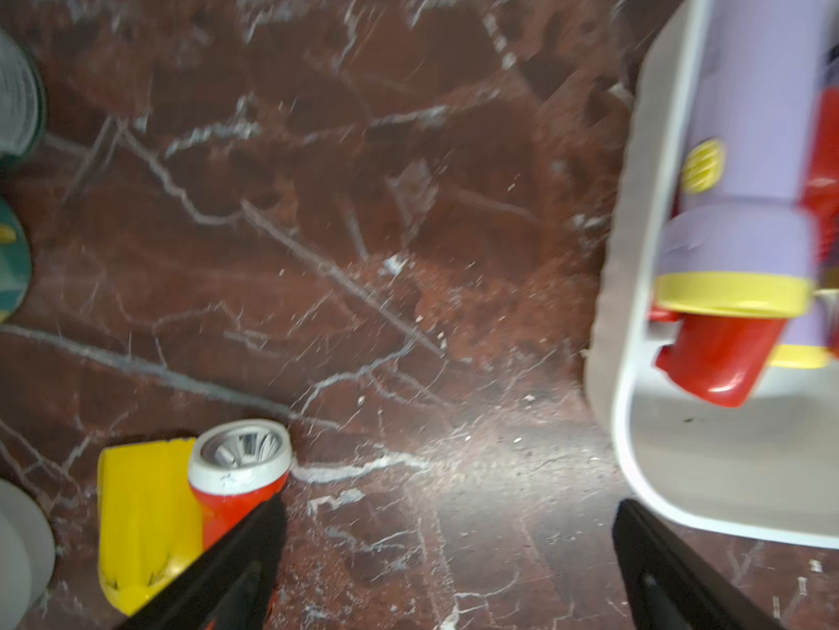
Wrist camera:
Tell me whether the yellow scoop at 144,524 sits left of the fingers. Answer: Yes.
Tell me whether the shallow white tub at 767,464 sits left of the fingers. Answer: No.
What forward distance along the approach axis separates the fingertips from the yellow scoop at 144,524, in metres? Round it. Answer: 0.07 m.
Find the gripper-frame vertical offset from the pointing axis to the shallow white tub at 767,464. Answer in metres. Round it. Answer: 0.08 m down.
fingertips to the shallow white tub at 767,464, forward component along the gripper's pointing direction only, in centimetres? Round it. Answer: 8 cm.
